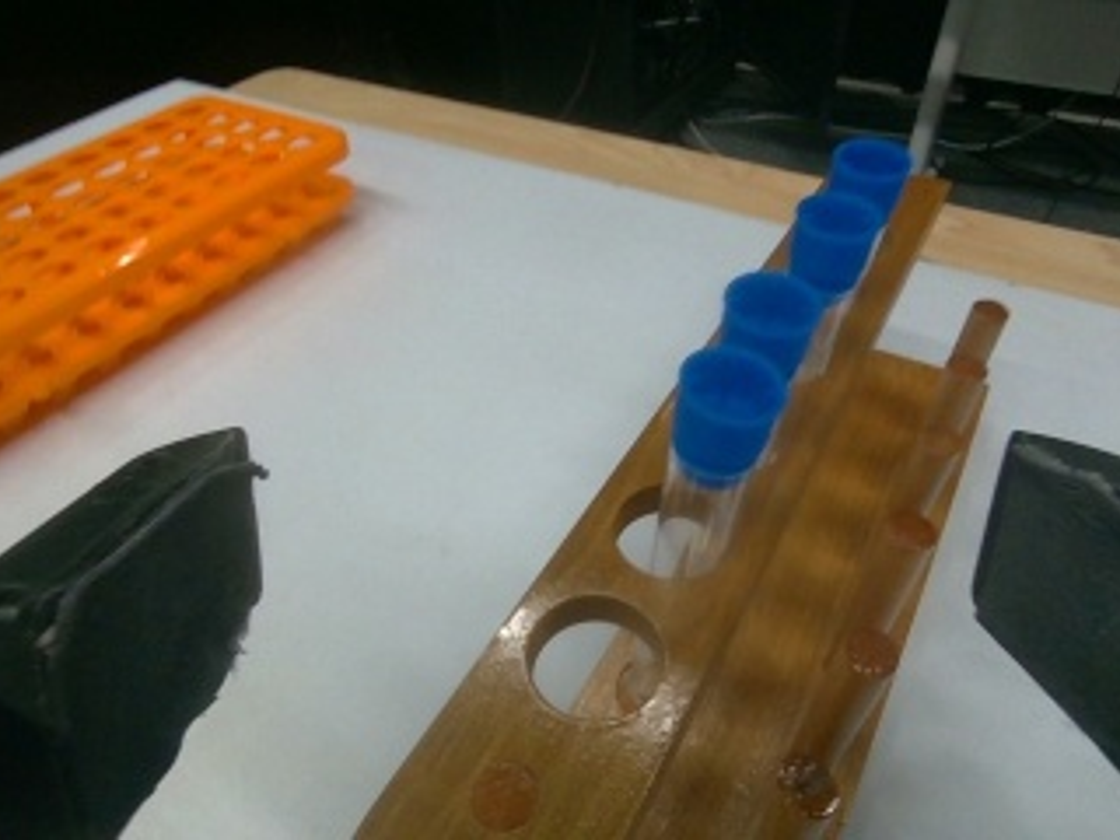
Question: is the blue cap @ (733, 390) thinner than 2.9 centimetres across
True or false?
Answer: true

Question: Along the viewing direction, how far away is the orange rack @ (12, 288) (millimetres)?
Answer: ~300 millimetres

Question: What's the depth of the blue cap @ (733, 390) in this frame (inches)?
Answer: ~4.7 inches

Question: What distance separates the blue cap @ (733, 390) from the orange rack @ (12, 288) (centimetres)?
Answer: ~30.3 centimetres

